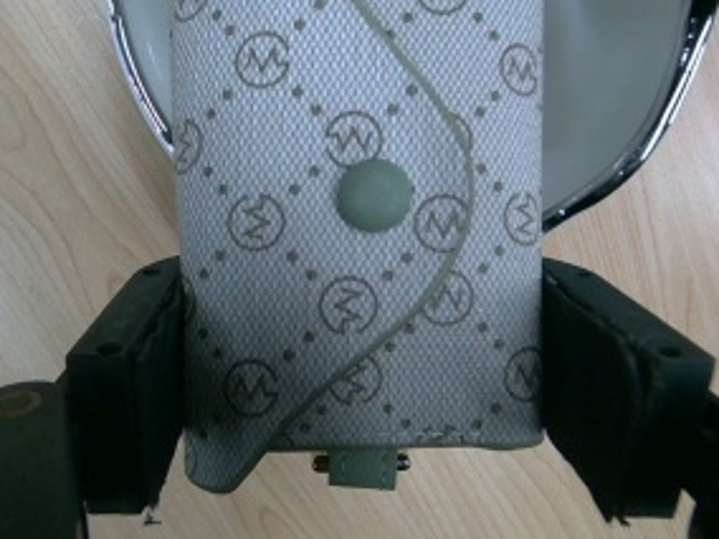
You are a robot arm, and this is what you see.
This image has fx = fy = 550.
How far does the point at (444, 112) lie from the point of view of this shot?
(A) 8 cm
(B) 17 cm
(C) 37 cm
(A)
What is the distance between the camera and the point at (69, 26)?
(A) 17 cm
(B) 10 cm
(A)
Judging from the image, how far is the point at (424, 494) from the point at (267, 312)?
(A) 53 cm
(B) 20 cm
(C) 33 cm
(B)
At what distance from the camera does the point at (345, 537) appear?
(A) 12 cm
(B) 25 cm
(B)
